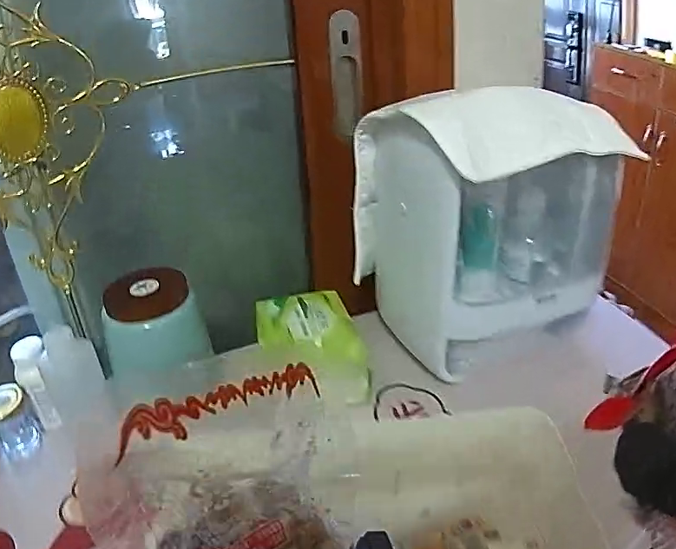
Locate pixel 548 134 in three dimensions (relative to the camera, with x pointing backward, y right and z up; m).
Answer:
(-0.483, 0.204, 0.145)

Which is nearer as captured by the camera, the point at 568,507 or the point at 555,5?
the point at 568,507

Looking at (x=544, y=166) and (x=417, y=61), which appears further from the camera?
(x=417, y=61)

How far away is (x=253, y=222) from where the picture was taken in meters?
0.634

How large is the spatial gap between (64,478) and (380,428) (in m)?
0.322

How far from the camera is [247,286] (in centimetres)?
66.5

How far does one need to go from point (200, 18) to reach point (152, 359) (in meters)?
0.356

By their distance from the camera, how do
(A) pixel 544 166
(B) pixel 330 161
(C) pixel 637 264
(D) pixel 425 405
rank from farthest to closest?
(C) pixel 637 264, (B) pixel 330 161, (D) pixel 425 405, (A) pixel 544 166

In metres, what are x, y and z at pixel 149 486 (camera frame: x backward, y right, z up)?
(-0.095, -0.037, -0.041)

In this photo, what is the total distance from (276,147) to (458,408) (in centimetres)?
35.1

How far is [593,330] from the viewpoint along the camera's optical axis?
67.9 centimetres

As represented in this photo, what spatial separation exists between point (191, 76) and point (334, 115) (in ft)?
0.542

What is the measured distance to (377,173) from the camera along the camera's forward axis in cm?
56.5

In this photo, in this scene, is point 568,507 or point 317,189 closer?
point 568,507

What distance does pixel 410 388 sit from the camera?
573 mm

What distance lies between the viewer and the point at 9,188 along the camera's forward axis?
0.469 metres

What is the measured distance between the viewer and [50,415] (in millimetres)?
499

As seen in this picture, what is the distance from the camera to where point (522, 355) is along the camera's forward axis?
625 mm

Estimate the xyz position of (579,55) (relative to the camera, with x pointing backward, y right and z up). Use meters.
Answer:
(-2.497, 1.290, 1.238)

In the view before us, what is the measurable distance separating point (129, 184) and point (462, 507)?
1.493 ft

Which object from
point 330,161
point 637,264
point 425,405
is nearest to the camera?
point 425,405

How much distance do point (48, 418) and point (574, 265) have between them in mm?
607

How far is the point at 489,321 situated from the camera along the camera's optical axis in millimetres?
525
